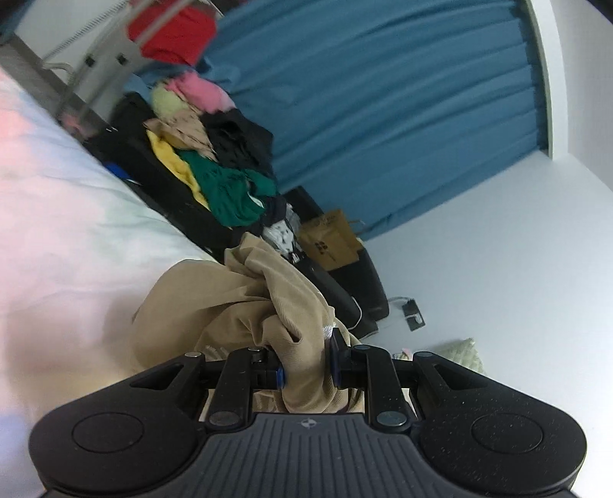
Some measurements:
<question>depth from camera for the point at 119,324
Use a full sentence.</question>
<answer>Looking through the camera, the point at 119,324 is about 30 centimeters away.</answer>
<question>Depth ordering question: the point at 272,105 in front of the point at 318,253 relative to the camera? (Y/N)</question>
<answer>Y</answer>
<question>Has the point at 218,114 got more than 40 centimeters of space between it and the camera? (Y/N)</question>
<answer>Y</answer>
